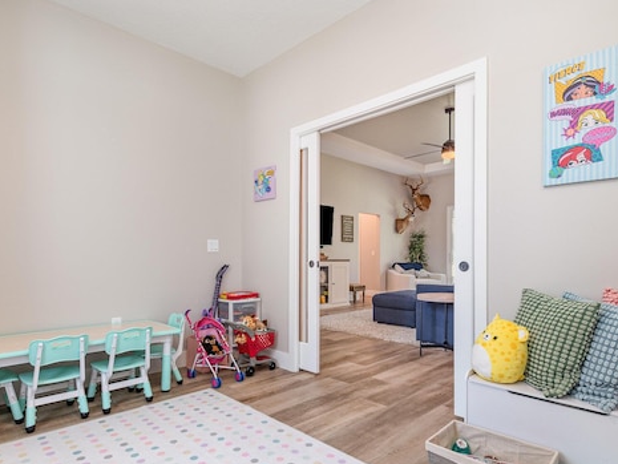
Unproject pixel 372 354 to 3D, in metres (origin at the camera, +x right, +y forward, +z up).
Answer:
(0.69, 4.16, -1.32)

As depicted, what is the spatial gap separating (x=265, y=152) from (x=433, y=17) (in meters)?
1.95

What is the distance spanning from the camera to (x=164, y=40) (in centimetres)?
362

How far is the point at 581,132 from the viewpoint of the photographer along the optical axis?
1.94m

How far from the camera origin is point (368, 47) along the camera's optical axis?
9.94 feet

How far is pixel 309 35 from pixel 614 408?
339cm

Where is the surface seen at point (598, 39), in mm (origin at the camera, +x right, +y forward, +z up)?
(1435, 1927, 953)

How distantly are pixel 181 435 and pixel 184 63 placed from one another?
10.8ft

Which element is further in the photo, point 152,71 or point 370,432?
point 152,71

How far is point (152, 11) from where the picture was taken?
3.18m

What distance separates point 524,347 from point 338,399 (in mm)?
1494

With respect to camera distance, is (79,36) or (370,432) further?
(79,36)

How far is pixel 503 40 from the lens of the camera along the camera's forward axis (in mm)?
2280

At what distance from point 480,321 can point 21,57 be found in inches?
146

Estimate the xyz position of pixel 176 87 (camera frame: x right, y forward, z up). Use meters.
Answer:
(-1.28, 3.78, 1.39)

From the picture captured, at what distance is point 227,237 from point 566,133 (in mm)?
3095

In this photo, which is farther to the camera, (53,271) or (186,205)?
(186,205)

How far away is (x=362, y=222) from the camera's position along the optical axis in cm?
916

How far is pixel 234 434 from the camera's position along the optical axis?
2260 millimetres

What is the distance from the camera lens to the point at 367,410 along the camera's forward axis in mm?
2644

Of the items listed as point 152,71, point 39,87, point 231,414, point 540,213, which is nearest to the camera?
point 540,213

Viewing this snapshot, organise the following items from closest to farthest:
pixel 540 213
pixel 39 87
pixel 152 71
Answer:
pixel 540 213
pixel 39 87
pixel 152 71

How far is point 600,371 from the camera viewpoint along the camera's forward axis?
5.09ft
